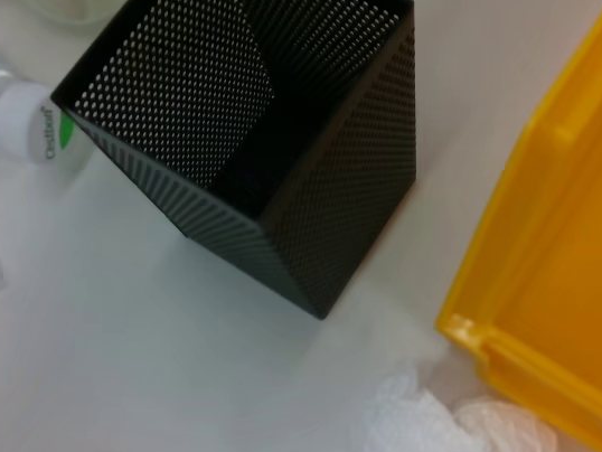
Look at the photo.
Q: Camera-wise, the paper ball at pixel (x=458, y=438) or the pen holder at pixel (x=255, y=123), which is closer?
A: Looks like the paper ball.
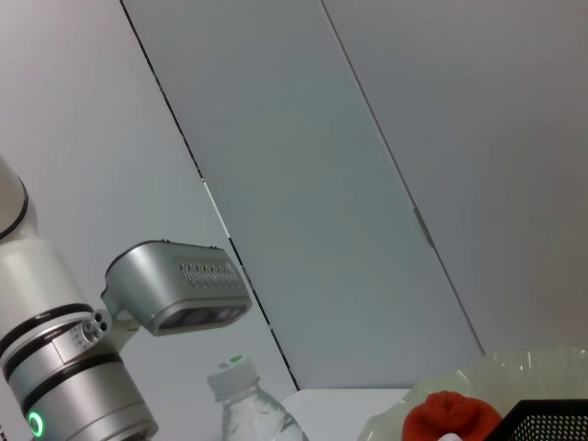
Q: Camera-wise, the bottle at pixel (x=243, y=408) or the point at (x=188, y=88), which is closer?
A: Looks like the bottle at pixel (x=243, y=408).
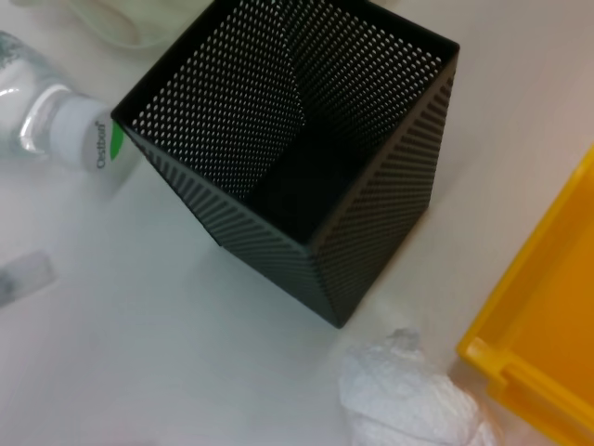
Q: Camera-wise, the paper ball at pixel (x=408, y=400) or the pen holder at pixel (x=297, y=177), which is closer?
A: Looks like the paper ball.
